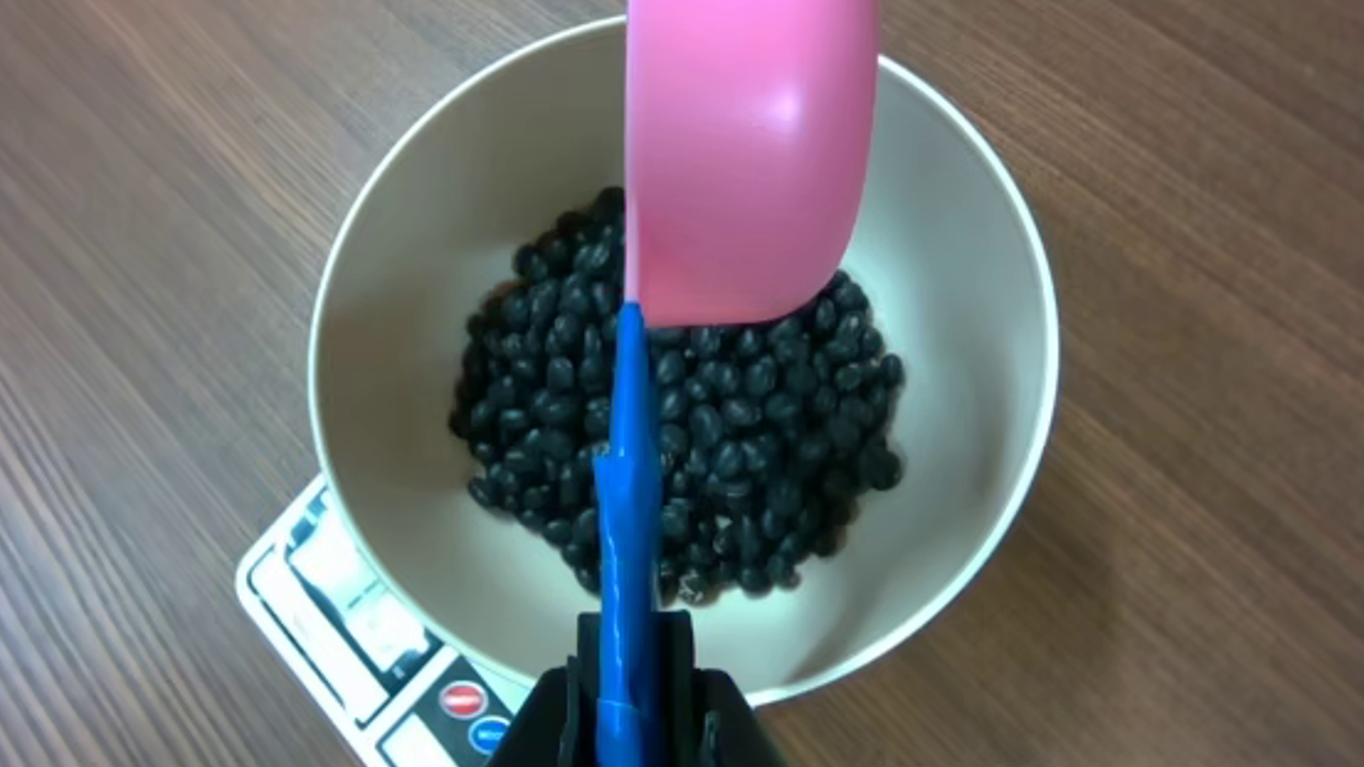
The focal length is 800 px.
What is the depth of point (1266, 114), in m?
0.28
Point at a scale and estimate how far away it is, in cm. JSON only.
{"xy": [420, 709], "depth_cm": 24.7}
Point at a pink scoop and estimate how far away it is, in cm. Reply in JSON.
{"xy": [751, 43], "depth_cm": 11.0}
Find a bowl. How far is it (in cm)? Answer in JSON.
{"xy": [504, 159], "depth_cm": 22.2}
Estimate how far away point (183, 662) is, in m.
0.28
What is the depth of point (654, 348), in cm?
22.5
